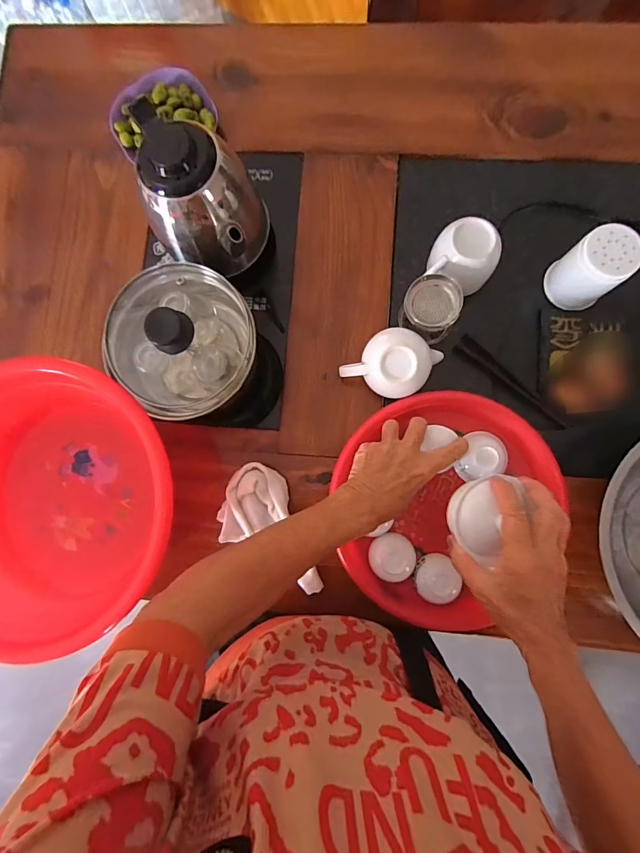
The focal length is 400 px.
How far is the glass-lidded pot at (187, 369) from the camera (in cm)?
45.5
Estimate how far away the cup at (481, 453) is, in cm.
46.4
